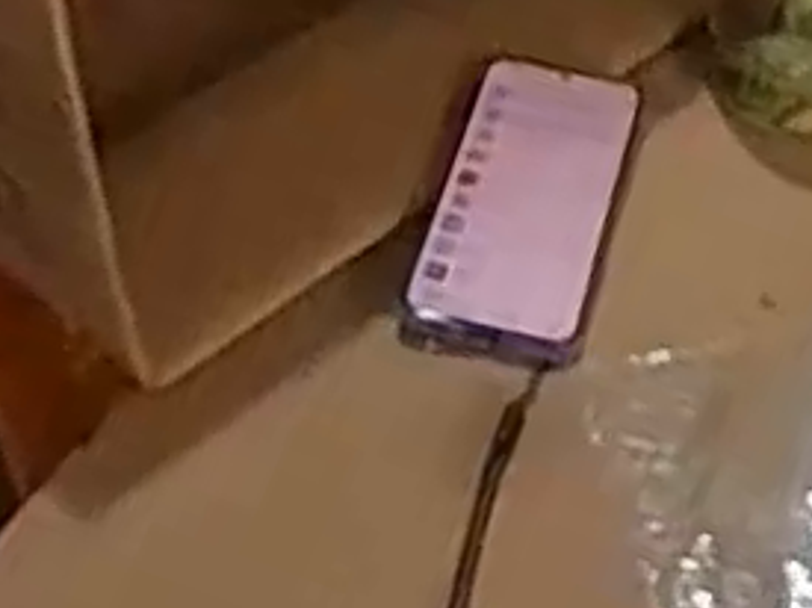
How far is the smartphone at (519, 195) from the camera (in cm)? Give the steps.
Edges: (555, 65), (482, 357)
True span across the view ≈ 13.4 cm
Span in the image = √((555 − 482)² + (357 − 65)²) = 301 px
Focal length ≈ 1760 px
Depth = focal length × true span ÷ span in the image = 1760 × 13.4 ÷ 301 = 78.4 cm
